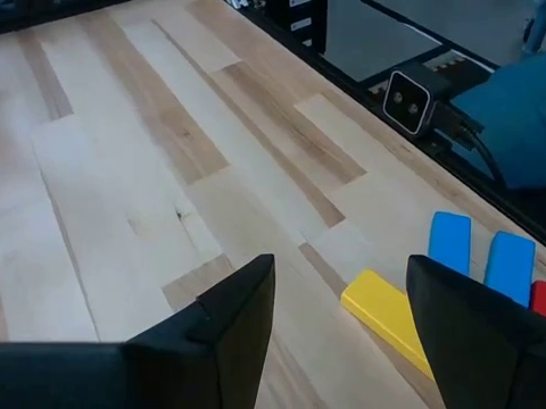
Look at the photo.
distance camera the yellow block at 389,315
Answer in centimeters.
Around 20.4 centimeters.

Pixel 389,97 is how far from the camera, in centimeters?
Around 30.9 centimeters.

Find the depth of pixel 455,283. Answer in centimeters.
Around 8.0 centimeters.

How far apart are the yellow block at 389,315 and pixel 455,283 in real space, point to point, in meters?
Around 0.135 meters.

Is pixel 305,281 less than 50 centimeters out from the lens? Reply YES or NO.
YES.

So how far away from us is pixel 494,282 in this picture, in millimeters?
Around 211 millimeters.

